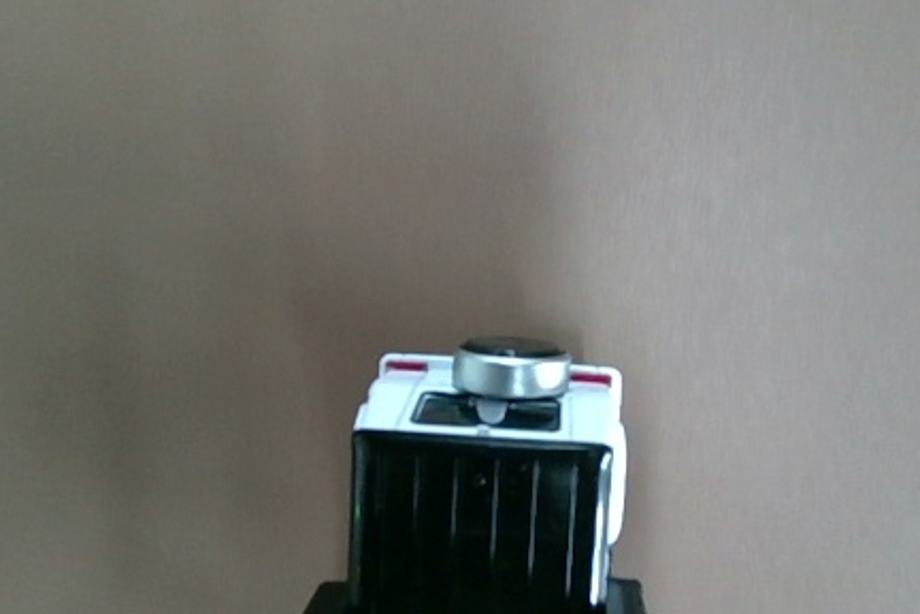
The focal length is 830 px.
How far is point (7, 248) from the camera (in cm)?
18.8
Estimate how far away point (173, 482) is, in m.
0.194
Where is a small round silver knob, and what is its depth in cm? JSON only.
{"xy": [495, 367], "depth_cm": 13.9}
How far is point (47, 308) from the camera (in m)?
0.190
